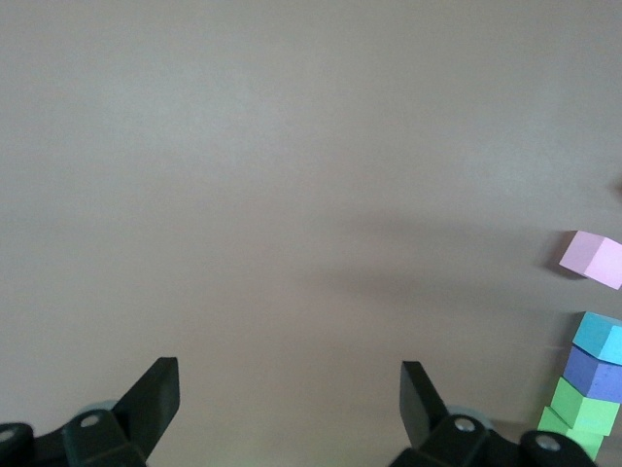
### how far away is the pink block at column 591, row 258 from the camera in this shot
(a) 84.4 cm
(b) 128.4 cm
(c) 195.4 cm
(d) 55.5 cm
d

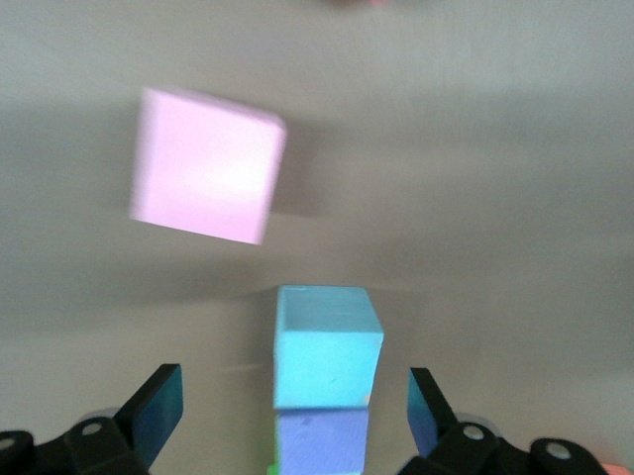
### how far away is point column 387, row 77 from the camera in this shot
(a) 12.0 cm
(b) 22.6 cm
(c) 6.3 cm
b

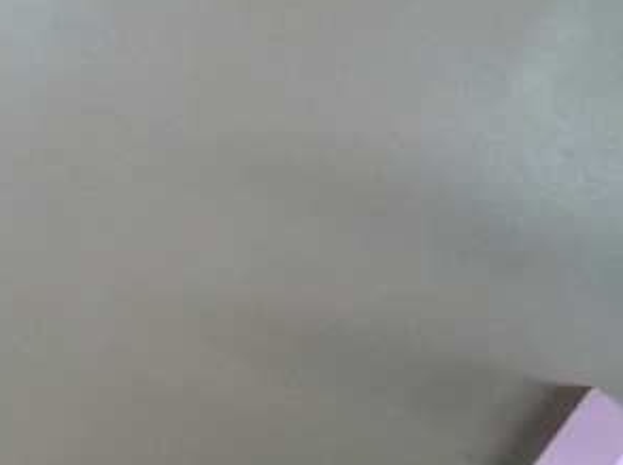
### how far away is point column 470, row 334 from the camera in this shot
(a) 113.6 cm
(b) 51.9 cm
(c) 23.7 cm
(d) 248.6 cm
b

